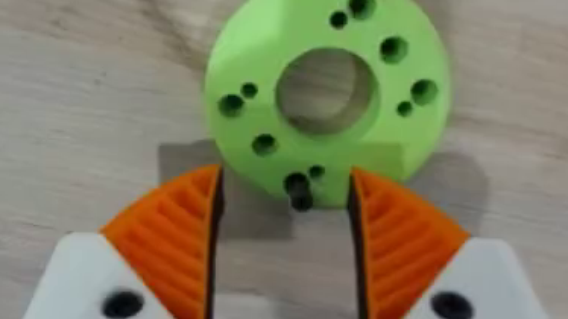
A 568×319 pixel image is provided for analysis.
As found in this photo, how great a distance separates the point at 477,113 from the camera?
220mm

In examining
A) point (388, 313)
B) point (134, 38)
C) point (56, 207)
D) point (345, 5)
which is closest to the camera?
point (388, 313)

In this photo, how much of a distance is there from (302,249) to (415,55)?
0.317 feet

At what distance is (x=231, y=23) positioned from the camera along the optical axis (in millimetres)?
190

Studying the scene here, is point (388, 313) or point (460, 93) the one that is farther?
point (460, 93)

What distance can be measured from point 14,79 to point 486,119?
18.7cm

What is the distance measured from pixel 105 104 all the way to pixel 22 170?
1.86 inches

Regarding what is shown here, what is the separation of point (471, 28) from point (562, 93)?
0.045m

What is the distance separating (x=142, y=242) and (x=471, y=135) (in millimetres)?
135

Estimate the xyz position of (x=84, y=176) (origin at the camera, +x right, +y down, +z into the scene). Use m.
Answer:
(-0.083, 0.007, 0.229)

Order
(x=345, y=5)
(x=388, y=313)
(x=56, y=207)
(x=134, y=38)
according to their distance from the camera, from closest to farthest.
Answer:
(x=388, y=313), (x=345, y=5), (x=134, y=38), (x=56, y=207)

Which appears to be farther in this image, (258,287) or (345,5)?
(258,287)

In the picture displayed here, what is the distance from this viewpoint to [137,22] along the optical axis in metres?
0.208

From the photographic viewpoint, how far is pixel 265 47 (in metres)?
0.192

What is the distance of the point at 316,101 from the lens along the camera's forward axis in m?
0.218

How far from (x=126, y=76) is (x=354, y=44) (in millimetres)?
89

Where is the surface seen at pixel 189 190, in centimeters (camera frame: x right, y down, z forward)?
(-3.1, 1.0, 17.8)

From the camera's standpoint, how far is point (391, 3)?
0.614ft

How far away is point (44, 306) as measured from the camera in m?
0.136

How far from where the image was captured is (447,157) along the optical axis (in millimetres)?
226

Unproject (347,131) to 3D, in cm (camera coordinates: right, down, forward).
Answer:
(2.4, -1.1, 21.6)

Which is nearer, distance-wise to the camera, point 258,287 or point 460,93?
point 460,93

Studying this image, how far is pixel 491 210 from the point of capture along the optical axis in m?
0.234
